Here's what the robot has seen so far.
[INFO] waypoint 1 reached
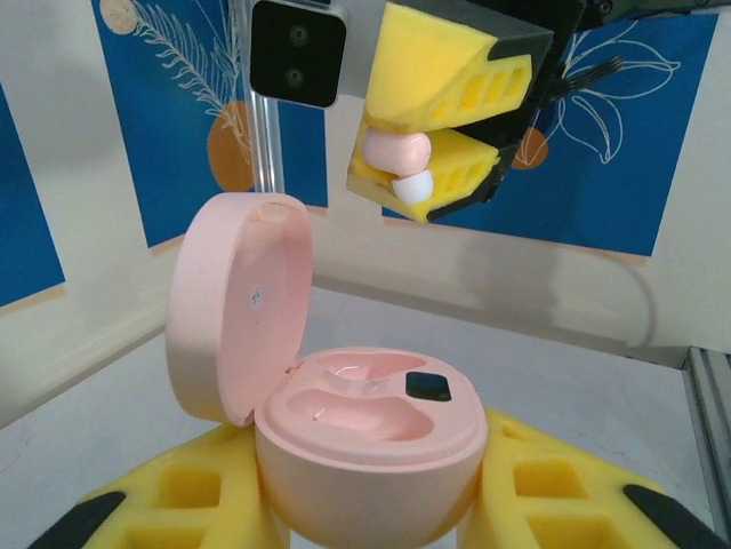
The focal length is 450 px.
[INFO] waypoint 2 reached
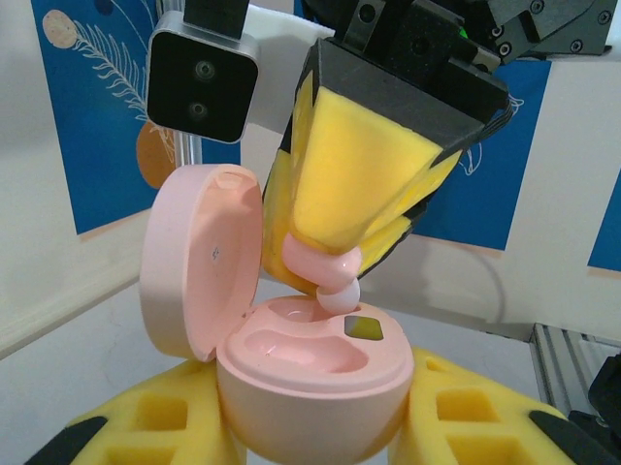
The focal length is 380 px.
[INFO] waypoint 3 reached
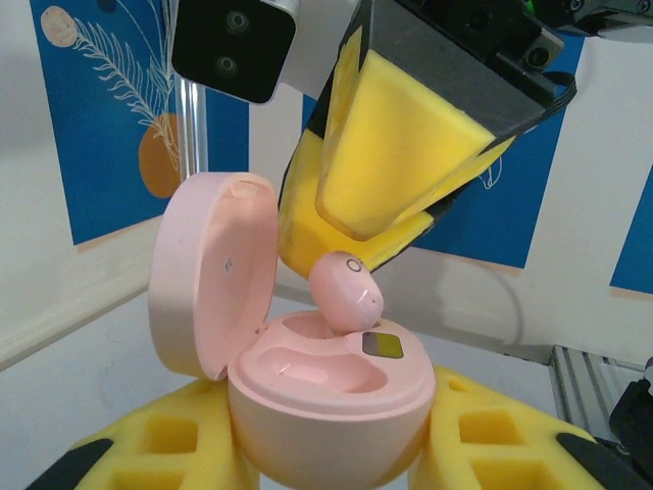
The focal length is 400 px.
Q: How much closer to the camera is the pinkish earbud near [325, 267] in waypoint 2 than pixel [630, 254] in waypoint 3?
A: 20.0 in
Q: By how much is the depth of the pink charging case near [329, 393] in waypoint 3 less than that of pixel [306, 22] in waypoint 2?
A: 3.7 in
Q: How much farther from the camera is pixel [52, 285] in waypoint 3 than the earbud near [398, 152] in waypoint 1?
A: 18.9 in
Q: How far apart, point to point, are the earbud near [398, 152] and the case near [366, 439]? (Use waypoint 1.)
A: approximately 3.3 in
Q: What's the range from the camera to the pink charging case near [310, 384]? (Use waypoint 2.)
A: approximately 2.4 in
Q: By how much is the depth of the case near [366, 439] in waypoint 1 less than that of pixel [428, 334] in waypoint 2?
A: 22.3 in
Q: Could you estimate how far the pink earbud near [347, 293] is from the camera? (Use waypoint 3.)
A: approximately 3.5 in
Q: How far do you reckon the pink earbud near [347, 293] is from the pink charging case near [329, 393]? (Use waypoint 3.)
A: approximately 1.2 in
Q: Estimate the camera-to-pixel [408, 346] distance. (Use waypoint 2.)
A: approximately 3.0 in
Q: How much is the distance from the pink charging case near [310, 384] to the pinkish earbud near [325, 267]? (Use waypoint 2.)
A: approximately 1.4 in
